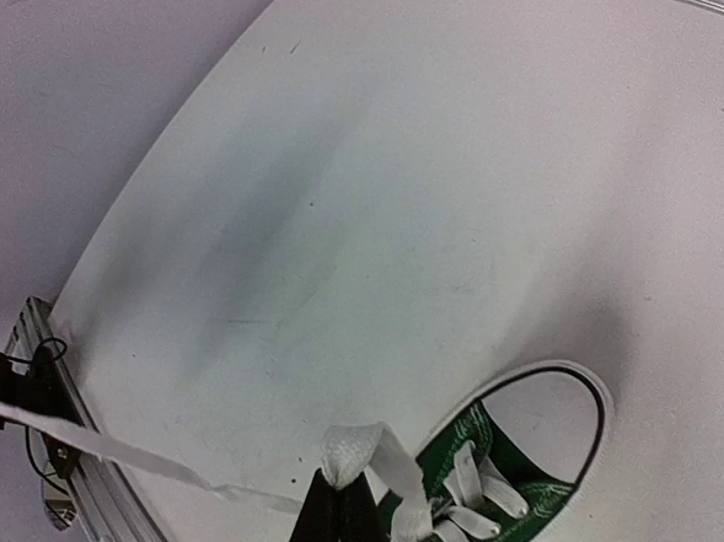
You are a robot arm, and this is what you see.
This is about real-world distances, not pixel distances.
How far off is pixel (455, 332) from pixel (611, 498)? 150 mm.
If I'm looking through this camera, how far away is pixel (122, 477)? 345 mm.
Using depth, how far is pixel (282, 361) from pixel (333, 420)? 66 mm.
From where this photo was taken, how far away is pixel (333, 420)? 287 mm.
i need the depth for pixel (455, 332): 277 mm.
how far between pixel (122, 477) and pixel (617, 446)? 429 mm.
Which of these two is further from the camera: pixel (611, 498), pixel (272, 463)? Pixel (272, 463).
